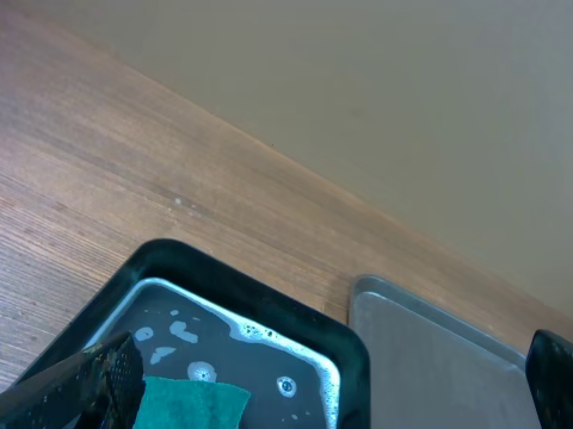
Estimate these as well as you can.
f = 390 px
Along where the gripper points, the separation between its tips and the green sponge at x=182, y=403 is 3 inches.
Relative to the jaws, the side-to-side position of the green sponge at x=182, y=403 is 3 inches left.
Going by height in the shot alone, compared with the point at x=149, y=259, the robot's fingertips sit lower.
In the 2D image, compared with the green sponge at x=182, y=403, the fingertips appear higher.
